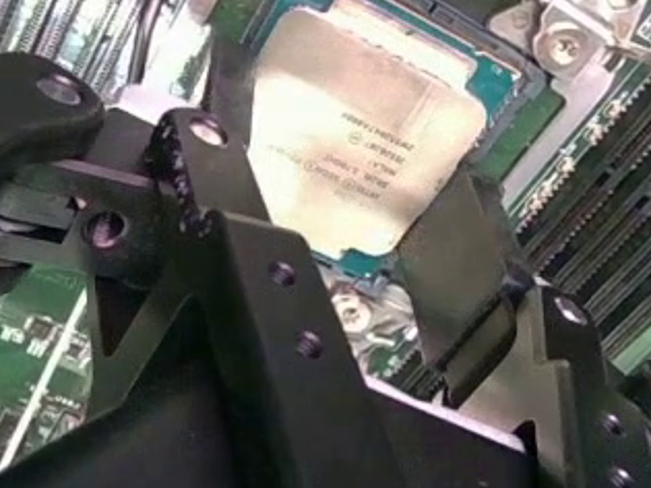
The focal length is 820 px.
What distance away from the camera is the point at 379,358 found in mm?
192

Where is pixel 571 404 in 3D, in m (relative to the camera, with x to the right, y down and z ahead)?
(0.028, 0.019, 0.098)

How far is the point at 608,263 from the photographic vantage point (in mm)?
176

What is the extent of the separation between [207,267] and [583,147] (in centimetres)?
10.0

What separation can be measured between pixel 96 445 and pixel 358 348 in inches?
4.88

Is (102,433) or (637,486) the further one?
(637,486)

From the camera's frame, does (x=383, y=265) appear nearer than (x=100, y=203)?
No

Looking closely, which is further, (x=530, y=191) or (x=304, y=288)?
(x=530, y=191)

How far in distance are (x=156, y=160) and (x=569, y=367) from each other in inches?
2.36

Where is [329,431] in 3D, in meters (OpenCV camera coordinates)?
(0.000, 0.016, 0.071)

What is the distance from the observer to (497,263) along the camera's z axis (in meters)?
0.132

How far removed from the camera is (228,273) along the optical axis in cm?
8.4

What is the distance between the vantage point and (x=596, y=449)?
92mm

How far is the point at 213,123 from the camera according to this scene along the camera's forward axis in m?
0.117

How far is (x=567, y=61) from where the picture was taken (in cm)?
14.5

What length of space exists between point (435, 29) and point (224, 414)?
3.55 inches

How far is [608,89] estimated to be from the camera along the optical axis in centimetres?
15.6
